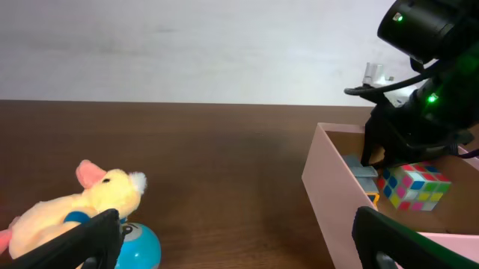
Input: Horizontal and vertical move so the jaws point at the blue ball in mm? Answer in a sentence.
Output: Move the gripper 85mm left and 111mm down.
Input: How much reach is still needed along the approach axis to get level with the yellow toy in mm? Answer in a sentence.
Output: I'd say 120mm.
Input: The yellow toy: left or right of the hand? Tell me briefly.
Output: Confirmed: left.
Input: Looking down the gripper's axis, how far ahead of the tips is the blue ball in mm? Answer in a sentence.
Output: That'd be 71mm.
